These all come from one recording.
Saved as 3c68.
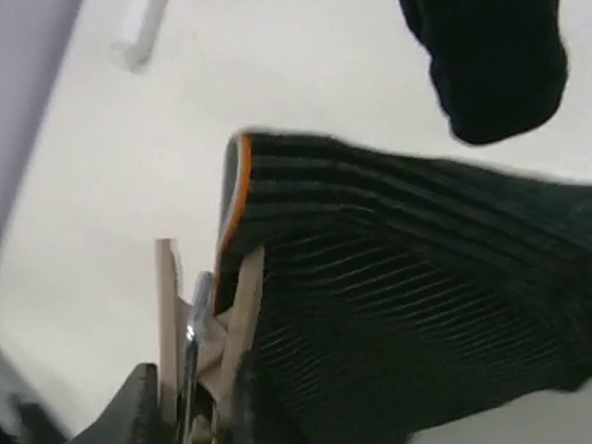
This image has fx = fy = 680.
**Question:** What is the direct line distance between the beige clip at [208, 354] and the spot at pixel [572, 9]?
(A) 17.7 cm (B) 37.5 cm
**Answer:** B

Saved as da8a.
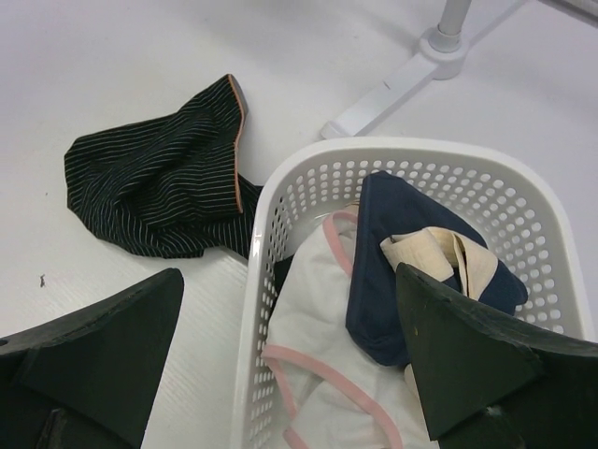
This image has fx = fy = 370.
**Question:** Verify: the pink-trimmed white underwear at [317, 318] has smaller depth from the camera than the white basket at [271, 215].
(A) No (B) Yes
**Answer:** B

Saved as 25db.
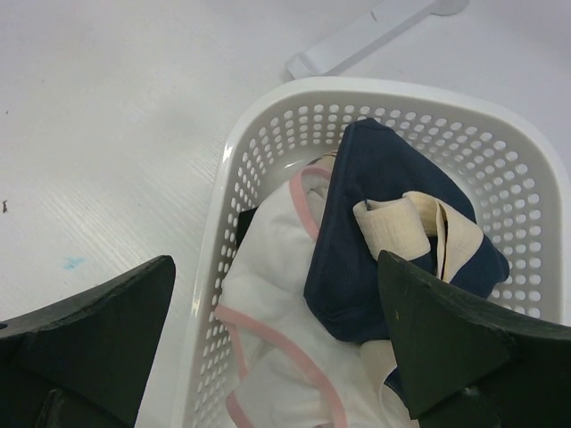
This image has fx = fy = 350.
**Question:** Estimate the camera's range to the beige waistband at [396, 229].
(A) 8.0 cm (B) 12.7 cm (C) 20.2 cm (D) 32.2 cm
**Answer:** C

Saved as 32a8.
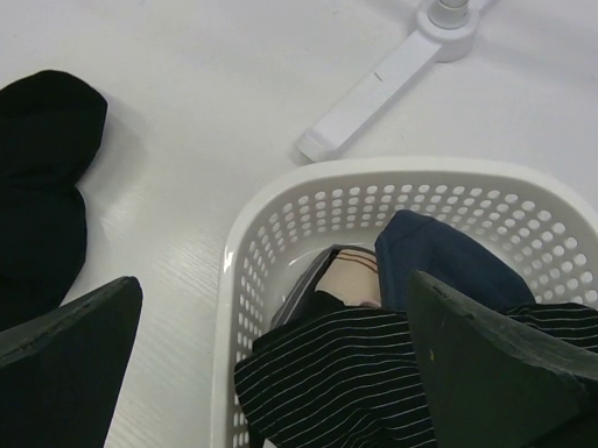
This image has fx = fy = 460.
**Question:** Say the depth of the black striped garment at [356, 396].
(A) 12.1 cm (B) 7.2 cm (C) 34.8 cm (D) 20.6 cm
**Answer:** D

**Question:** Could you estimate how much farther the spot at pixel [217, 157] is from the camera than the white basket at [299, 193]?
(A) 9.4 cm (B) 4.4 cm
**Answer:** A

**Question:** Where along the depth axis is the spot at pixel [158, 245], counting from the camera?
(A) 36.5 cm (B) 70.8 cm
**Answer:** A

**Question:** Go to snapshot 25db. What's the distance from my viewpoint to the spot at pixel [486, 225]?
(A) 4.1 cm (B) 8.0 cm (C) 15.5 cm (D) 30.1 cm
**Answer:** D

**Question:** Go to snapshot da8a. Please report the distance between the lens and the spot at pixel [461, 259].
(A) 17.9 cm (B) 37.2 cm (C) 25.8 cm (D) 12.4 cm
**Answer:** C

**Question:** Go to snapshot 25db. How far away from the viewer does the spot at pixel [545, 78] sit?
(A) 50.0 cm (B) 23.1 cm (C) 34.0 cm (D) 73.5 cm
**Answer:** C

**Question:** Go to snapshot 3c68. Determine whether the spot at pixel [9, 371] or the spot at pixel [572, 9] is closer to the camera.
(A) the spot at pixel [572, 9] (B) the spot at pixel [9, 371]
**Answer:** A

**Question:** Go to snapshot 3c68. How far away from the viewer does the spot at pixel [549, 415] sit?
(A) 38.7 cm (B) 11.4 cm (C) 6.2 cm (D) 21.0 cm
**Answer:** A

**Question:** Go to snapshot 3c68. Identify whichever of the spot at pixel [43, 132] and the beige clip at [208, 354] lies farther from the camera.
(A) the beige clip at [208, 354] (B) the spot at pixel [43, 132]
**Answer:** B

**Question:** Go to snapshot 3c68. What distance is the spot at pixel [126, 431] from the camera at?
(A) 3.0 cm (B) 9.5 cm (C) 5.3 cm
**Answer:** B

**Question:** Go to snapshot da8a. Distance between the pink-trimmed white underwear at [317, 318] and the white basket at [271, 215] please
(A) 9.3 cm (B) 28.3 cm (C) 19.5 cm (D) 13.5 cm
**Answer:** A

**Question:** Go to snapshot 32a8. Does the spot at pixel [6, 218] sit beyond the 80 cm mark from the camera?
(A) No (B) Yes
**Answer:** A

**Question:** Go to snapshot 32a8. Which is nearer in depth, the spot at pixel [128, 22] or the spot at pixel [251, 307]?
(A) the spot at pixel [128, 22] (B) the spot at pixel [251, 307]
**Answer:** B

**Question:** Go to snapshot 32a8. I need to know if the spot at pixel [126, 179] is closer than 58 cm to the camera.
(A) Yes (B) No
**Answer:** A

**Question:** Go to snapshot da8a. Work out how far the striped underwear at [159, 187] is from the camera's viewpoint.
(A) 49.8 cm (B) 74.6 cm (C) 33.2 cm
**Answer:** C

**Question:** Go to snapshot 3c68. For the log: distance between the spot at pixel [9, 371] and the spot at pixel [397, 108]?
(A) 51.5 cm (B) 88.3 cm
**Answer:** A

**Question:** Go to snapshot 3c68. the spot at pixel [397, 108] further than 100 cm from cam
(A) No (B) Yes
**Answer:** A

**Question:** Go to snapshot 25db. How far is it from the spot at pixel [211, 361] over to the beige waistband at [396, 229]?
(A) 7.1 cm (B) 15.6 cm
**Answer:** B

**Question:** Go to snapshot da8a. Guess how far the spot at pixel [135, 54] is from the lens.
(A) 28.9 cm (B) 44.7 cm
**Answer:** B

